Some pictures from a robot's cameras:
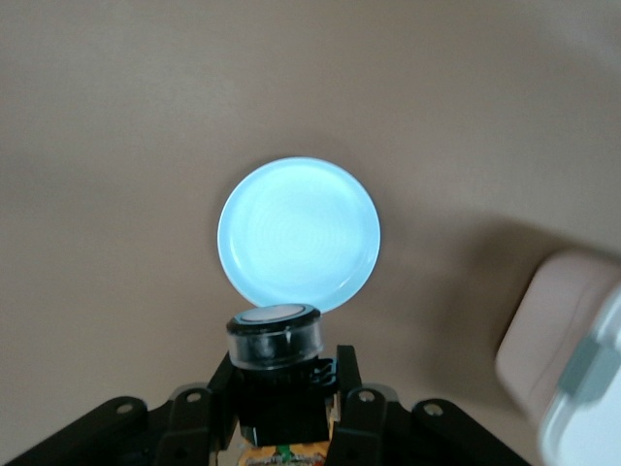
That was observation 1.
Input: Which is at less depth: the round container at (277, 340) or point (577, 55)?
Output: the round container at (277, 340)
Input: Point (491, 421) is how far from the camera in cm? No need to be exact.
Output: ~53 cm
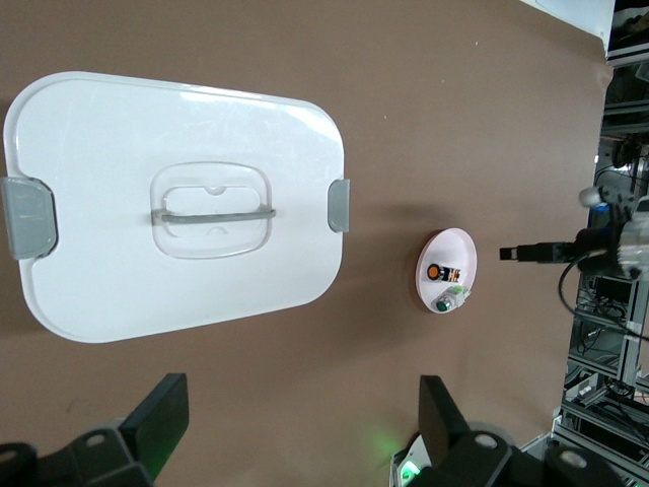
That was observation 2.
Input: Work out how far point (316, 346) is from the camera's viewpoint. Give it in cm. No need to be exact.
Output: ~69 cm
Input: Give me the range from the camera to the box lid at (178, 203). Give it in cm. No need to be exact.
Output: ~38 cm
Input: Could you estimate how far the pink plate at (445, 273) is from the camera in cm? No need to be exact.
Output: ~82 cm
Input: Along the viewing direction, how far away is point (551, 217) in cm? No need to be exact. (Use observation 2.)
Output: ~107 cm
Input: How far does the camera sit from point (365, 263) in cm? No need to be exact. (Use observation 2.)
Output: ~72 cm
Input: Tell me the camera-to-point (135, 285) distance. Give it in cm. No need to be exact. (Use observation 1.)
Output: ~45 cm
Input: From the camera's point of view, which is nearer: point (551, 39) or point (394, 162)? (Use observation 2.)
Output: point (394, 162)
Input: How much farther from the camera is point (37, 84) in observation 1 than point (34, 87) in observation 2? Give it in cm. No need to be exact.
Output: 8 cm
